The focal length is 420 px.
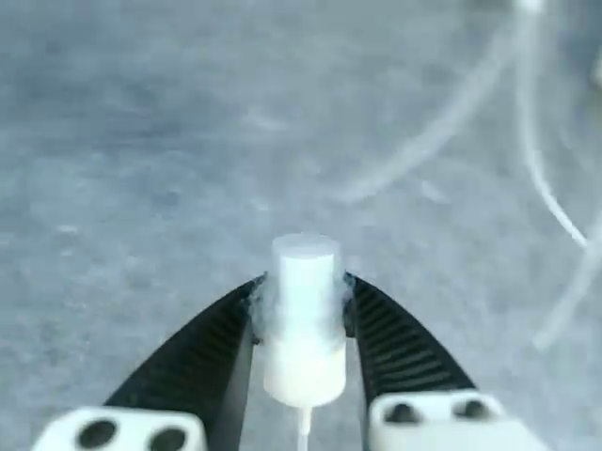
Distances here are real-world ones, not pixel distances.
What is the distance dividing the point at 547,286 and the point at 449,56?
0.102 metres

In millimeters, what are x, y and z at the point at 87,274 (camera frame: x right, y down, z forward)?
(-89, 21, 178)

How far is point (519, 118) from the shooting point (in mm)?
145

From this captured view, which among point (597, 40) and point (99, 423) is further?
point (597, 40)

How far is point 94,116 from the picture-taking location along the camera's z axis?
14.9 centimetres

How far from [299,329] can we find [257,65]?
86 mm

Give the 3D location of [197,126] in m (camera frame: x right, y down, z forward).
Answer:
(-0.036, -0.035, 0.149)

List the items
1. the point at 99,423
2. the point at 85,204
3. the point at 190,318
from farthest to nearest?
the point at 190,318 → the point at 85,204 → the point at 99,423

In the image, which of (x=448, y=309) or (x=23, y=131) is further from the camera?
(x=448, y=309)

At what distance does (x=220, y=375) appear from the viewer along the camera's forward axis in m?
0.090

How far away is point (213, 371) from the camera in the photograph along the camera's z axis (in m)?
0.091

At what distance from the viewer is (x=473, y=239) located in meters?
0.165

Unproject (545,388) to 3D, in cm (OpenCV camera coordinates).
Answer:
(11.3, 7.6, 19.7)

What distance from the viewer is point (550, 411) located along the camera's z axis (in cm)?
20.3

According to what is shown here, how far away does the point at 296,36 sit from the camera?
136mm

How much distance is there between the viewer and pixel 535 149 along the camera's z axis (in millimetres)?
149

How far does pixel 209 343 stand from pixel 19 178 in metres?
0.113

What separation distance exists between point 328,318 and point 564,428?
0.558 ft

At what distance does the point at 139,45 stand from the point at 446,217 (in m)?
0.123

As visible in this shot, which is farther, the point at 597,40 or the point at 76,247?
the point at 76,247

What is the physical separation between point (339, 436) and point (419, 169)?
0.143 m

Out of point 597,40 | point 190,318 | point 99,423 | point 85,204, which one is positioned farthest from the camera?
point 190,318

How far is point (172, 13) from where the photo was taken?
5.27 inches
